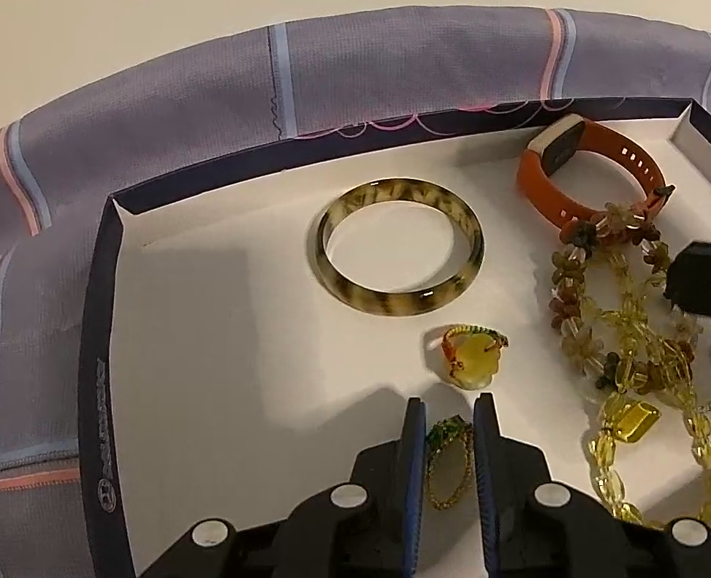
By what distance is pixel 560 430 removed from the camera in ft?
0.403

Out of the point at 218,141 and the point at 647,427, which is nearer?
the point at 647,427

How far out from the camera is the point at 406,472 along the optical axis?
0.086 metres

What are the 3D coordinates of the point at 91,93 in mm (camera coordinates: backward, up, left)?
(-202, 106, 153)

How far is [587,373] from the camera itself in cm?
13.1

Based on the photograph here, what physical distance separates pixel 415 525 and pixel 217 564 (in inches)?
1.45

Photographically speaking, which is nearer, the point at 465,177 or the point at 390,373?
the point at 390,373

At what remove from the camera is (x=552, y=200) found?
161mm

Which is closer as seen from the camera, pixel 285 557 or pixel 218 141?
pixel 285 557

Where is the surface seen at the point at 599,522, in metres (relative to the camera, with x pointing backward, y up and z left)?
(-0.061, -0.041, -0.040)

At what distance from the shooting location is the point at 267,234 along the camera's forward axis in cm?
17.6

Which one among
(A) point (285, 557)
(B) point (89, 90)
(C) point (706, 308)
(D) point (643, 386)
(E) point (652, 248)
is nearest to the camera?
(A) point (285, 557)

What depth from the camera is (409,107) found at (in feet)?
0.799

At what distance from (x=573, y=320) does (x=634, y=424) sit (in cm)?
4.2

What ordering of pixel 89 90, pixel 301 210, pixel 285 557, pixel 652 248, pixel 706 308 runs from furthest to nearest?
pixel 89 90 > pixel 301 210 > pixel 652 248 > pixel 706 308 > pixel 285 557

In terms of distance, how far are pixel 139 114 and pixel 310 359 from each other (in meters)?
0.169

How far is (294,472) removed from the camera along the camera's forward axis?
12.4cm

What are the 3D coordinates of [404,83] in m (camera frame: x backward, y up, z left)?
(-0.234, 0.116, -0.024)

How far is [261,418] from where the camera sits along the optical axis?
13.5 centimetres

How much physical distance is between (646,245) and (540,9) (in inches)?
7.10

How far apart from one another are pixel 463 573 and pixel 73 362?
156 mm

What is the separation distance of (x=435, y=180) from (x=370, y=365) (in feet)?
0.287

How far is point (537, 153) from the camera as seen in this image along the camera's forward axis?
0.167 metres
